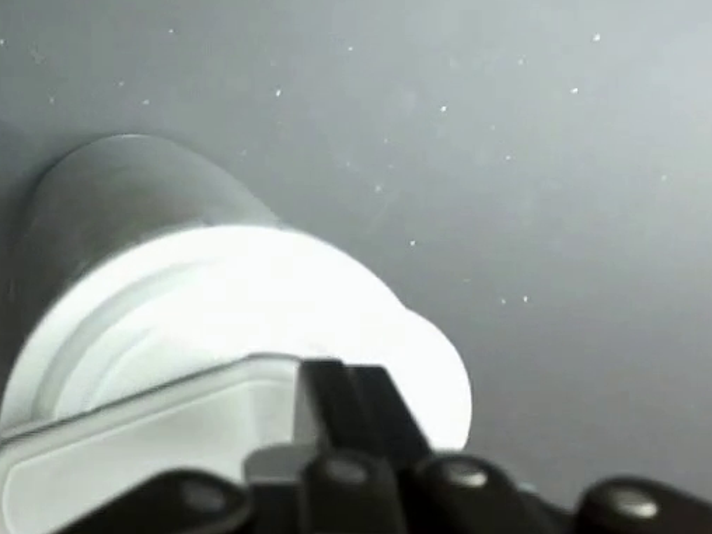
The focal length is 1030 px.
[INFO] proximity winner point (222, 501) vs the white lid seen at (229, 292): point (222, 501)
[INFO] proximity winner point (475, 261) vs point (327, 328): point (327, 328)
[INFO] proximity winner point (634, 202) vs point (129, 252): point (129, 252)
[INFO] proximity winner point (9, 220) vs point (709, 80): point (9, 220)
